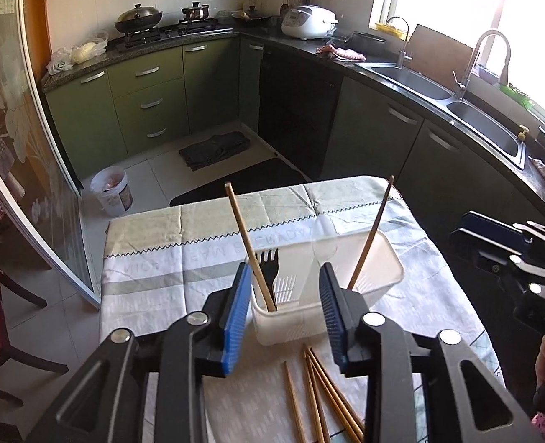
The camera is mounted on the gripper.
Find the depth of point [124, 176].
1) 270.6 centimeters 2) 125.1 centimeters
2) 125.1 centimeters
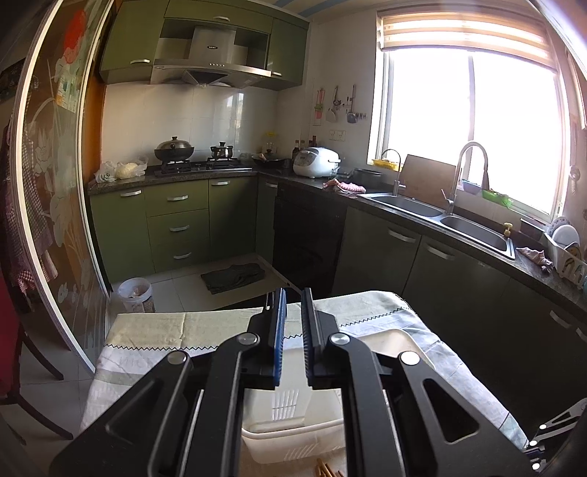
Find the depth of point [302, 265].
1) 145.3 centimeters 2) 80.7 centimeters
1) 145.3 centimeters
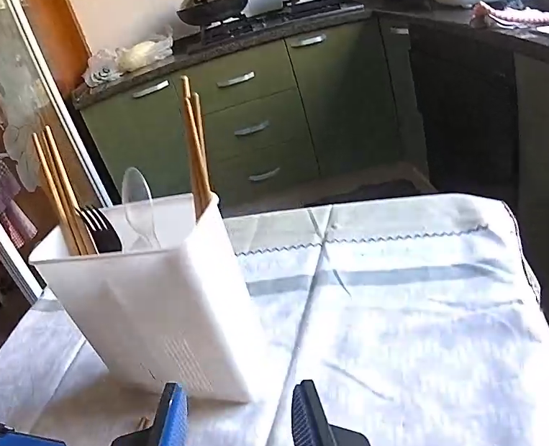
Find the depth of point [21, 239].
1) 416.8 centimeters 2) 218.9 centimeters 3) 115.0 centimeters
3) 115.0 centimeters
